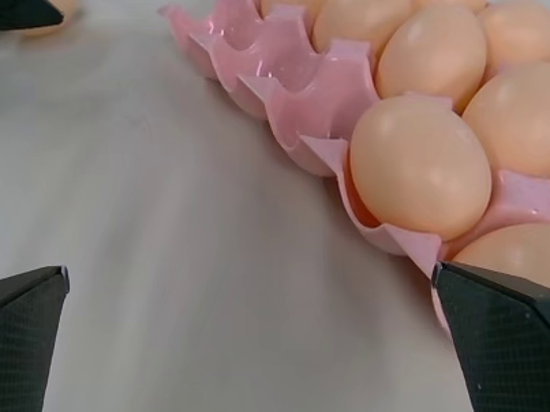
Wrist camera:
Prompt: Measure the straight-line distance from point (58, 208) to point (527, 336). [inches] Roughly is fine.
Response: 7 in

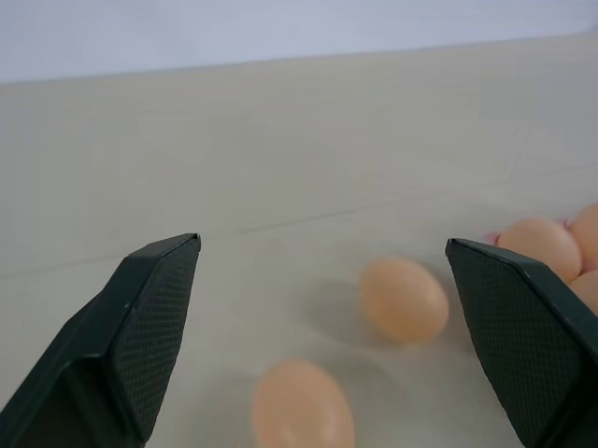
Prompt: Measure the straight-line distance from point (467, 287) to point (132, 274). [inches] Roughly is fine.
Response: 3 in

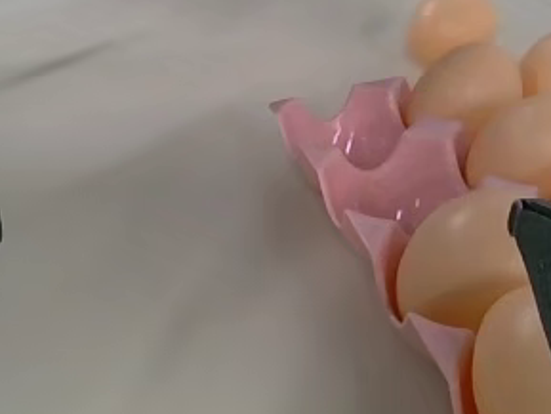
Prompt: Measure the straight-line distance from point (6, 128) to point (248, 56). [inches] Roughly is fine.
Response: 5 in

